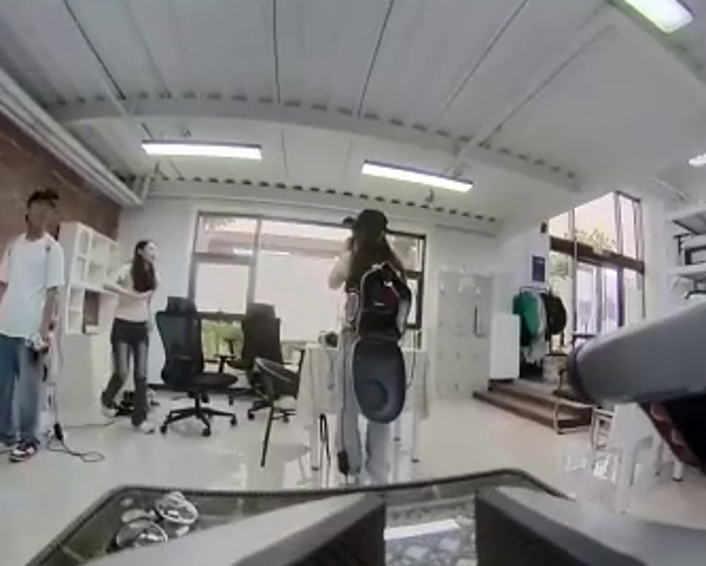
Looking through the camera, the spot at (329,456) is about 1.866 m away.
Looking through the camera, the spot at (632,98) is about 1.727 m away.
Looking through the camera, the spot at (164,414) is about 2.592 m away.
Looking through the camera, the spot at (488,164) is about 2.873 m away.
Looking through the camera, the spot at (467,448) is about 2.157 m away.
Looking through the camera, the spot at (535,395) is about 3.053 m away.
